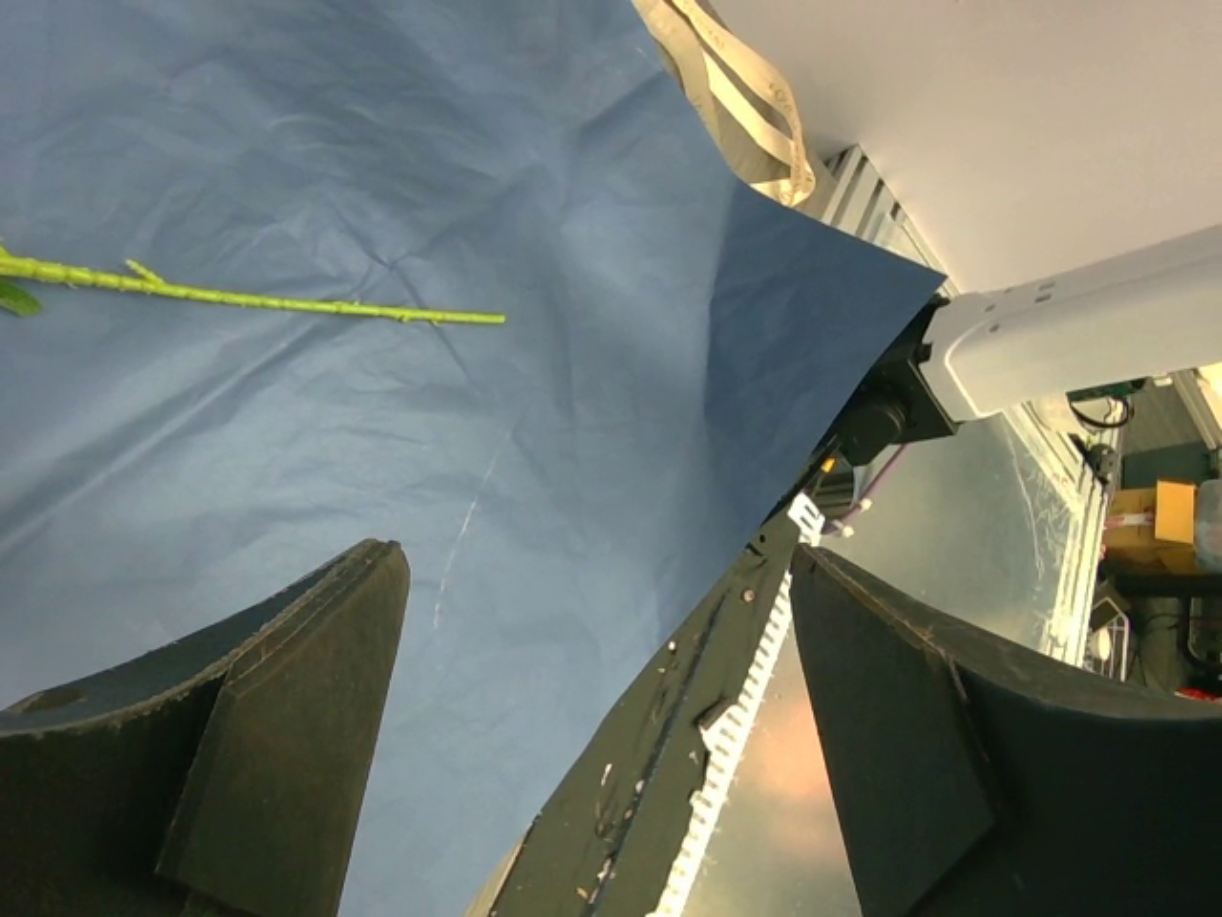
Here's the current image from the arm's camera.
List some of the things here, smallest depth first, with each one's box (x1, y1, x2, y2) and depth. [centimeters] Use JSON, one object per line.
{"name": "blue cloth sheet", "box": [0, 0, 938, 917], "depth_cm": 44.4}
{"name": "brown cardboard box", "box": [1104, 481, 1199, 575], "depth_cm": 273.5}

